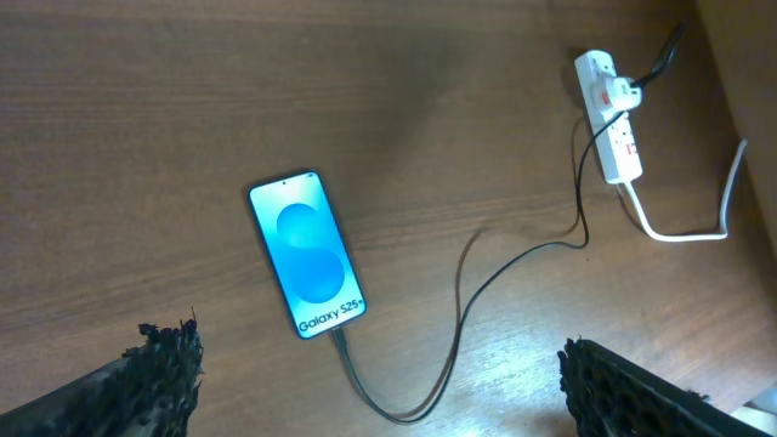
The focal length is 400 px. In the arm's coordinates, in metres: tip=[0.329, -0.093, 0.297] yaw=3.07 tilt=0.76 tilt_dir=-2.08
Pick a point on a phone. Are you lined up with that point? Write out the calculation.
Phone: pixel (289, 202)
Spot straight below the gripper: (263, 319)
Offset right in the picture ≈ 0.016 m
Offset up in the picture ≈ 0.115 m
Picture right, in the arm's axes = (cos(yaw), sin(yaw)) = (cos(3.07), sin(3.07)) = (-0.997, 0.072)
Picture up, in the arm's axes = (-sin(yaw), cos(yaw)) = (-0.072, -0.997)
Move = offset right * picture right + offset up * picture up = 0.016 * (-0.997, 0.072) + 0.115 * (-0.072, -0.997) = (-0.024, -0.114) m
New position = tip + move = (0.329, -0.093) + (-0.024, -0.114) = (0.305, -0.207) m
Length of the move = sqrt((-0.024)^2 + (-0.114)^2) = 0.116 m
Lined up (within 0.02 m)? 0.116 >= 0.02, so no
